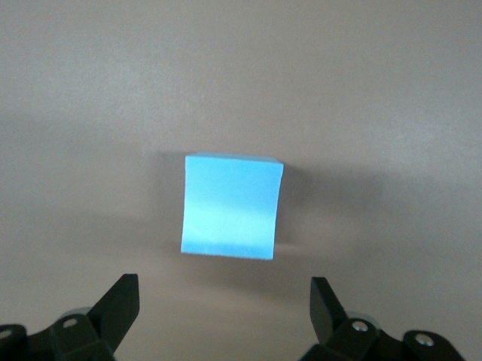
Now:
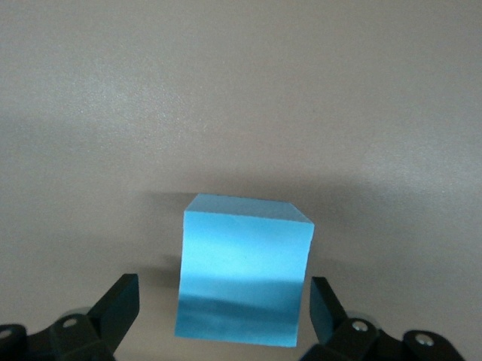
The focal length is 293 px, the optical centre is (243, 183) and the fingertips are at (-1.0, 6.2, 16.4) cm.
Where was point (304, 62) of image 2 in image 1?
[283, 39]
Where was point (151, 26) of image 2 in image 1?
[156, 15]
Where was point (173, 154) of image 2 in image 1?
[178, 120]
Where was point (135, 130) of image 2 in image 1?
[147, 102]
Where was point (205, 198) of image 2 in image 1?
[204, 153]
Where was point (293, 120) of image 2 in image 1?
[275, 89]
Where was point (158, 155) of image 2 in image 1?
[166, 121]
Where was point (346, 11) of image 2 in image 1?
out of view
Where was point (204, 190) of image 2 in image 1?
[204, 149]
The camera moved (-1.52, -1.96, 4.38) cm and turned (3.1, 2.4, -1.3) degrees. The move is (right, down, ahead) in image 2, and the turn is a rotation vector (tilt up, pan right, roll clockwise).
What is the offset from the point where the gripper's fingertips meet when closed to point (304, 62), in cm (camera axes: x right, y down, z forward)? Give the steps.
Same point in image 1: (283, 39)
Lens distortion: small
Corrected for the turn = (283, 39) rotated by (-3.1, -2.4, 1.3) degrees = (273, 60)
Disparity in x = 273 - 304 = -31 px
Pixels from centre = 273 - 243 = 30 px
Depth = (focal length * move right - pixels from centre * move ahead) / disparity = (293 * (-1.52) - 30 * 4.38) / (-31) = (-445.36 - 131.4) / (-31) = -576.76 / (-31) = 18.6 cm
Right of the camera = (x - centre x) * depth / focal length = (304 - 243) * 18.6 / 293 = 3.9 cm
Down from the camera = (y - centre y) * depth / focal length = (62 - 183) * 18.6 / 293 = -7.7 cm
Offset = (right, down, depth) - fingertips = (3.9, -7.7, 18.6) - (-1.0, 6.2, 16.4) = (4.9, -13.9, 2.2) cm
If I closed now, would that point be between the fingertips? no
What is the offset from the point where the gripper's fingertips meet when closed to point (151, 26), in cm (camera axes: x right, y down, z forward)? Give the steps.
Same point in image 1: (156, 15)
Lens distortion: small
Corrected for the turn = (156, 15) rotated by (-3.1, -2.4, 1.3) degrees = (149, 31)
Disparity in y = 31 - 26 = 5 px, too small to triangulate
Depth ~ 17.8 cm
Right of the camera ~ -5.7 cm
Down from the camera ~ -9.7 cm
Offset = (right, down, depth) - fingertips = (-5.7, -9.7, 17.8) - (-1.0, 6.2, 16.4) = (-4.7, -15.9, 1.4) cm
If I closed now, would that point be between the fingertips? no
